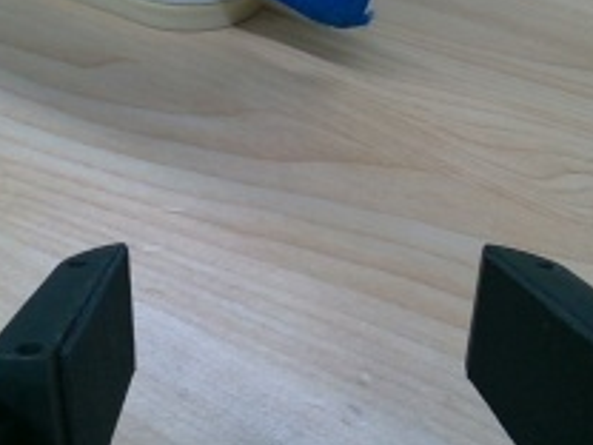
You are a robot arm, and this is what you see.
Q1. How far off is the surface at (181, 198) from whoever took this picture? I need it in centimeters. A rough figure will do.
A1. Depth: 18 centimeters.

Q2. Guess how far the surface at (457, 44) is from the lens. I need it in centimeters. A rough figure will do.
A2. 25 centimeters, roughly.

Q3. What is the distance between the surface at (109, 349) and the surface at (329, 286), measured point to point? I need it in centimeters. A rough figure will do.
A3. Somewhere around 8 centimeters.

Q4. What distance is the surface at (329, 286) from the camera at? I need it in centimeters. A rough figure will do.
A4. Maybe 16 centimeters.

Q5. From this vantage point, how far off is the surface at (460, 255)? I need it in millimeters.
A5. Roughly 174 millimeters from the viewpoint.

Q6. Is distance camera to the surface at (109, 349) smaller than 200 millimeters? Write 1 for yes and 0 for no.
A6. 1

